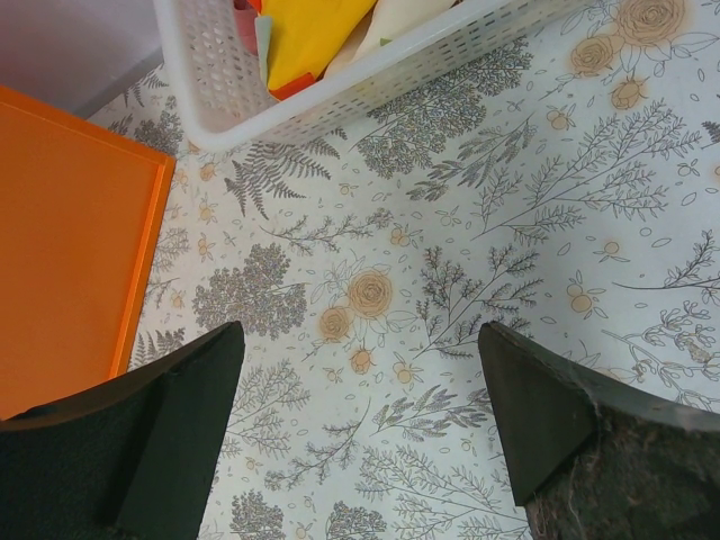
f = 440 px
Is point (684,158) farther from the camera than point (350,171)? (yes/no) no
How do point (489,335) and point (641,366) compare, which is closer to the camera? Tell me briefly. Point (489,335) is in front.
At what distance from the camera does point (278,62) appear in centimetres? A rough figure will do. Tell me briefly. About 30 cm.
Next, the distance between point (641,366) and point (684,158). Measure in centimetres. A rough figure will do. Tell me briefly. Straight line: 14 cm.
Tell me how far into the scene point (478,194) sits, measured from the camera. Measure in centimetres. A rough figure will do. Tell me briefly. Estimated at 33 cm.
